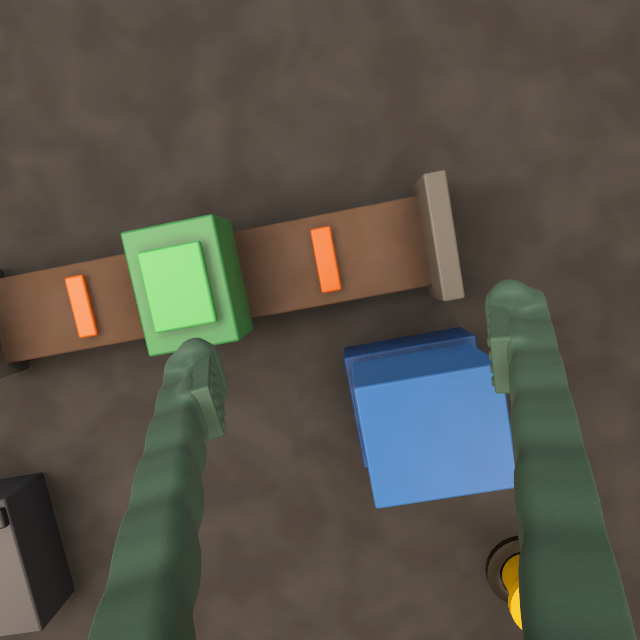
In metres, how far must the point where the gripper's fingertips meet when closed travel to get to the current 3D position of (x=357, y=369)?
0.160

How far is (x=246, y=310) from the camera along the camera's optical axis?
35.9cm

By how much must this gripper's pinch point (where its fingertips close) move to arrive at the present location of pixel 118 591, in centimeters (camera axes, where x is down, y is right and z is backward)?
(3.7, -4.4, 9.7)

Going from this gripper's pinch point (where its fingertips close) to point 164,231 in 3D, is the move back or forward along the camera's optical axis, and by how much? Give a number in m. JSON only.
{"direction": "forward", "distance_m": 0.142}

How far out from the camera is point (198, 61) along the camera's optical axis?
1.229 feet

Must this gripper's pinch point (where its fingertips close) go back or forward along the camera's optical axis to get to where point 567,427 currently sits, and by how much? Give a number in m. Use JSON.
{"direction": "back", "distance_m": 0.084}

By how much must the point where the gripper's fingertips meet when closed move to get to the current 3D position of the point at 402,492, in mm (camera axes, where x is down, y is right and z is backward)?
(100, 40, -118)

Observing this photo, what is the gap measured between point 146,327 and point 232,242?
0.089m

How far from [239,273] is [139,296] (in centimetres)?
7.5

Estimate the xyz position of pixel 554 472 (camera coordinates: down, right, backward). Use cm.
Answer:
(2.6, 3.9, -7.8)

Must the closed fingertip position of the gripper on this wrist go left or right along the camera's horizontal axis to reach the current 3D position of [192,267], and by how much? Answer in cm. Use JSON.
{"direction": "left", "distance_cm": 9.6}

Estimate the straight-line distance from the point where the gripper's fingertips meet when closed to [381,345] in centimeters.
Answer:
20.4

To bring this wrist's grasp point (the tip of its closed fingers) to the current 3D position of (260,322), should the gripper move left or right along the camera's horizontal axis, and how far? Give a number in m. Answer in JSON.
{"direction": "left", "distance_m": 0.062}

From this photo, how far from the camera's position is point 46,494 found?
424 millimetres

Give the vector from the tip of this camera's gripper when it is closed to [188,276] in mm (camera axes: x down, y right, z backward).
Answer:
(-36, -99, -138)

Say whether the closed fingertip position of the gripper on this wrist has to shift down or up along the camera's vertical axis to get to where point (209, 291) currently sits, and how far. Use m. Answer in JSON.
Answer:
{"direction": "up", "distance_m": 0.026}

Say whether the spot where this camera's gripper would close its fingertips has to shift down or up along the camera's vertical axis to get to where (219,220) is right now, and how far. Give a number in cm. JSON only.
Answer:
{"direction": "up", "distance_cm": 7.7}

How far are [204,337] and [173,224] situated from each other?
7.9cm

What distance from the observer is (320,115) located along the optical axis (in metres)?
0.375

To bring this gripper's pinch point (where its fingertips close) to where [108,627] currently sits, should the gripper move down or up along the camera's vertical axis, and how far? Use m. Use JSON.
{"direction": "down", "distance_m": 0.038}
